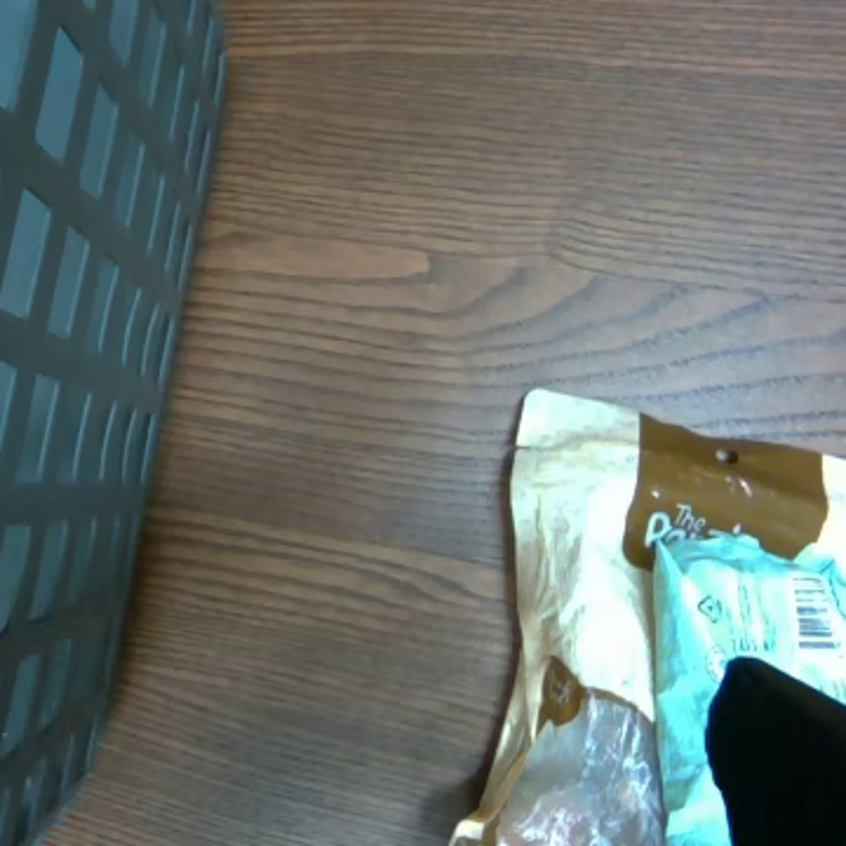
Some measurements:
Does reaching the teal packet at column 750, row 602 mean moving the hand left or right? Right.
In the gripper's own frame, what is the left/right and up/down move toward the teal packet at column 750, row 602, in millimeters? Right: 138 mm / down: 88 mm.
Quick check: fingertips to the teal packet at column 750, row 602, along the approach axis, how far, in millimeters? 126 mm.
